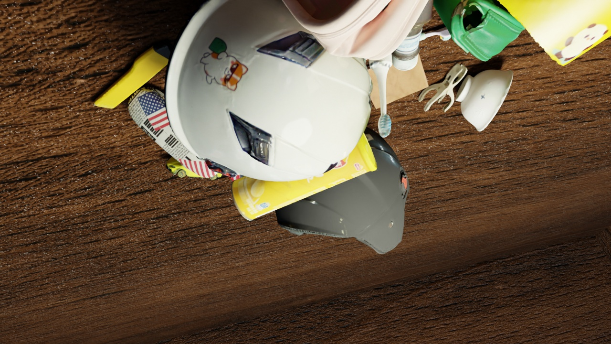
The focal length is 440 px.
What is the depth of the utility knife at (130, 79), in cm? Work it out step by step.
Opposite edges: (99, 107), (168, 47)
Physical size across the view ~ 12.2 cm
Size in pixels = sqrt((168 - 99)**2 + (107 - 47)**2) = 91 px
Distance = focal length * physical size / size in pixels = 440 * 12.2 / 91 = 59.0 cm
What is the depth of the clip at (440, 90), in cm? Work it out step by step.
Opposite edges: (418, 101), (464, 65)
Physical size across the view ~ 10.7 cm
Size in pixels = sqrt((464 - 418)**2 + (101 - 65)**2) = 58 px
Distance = focal length * physical size / size in pixels = 440 * 10.7 / 58 = 81.2 cm
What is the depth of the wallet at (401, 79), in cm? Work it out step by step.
Opposite edges: (370, 95), (426, 78)
Physical size across the view ~ 9.9 cm
Size in pixels = sqrt((426 - 370)**2 + (95 - 78)**2) = 59 px
Distance = focal length * physical size / size in pixels = 440 * 9.9 / 59 = 73.8 cm
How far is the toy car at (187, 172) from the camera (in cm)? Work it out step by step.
Opposite edges: (167, 160), (220, 177)
Physical size across the view ~ 10.0 cm
Size in pixels = sqrt((220 - 167)**2 + (177 - 160)**2) = 56 px
Distance = focal length * physical size / size in pixels = 440 * 10.0 / 56 = 78.6 cm
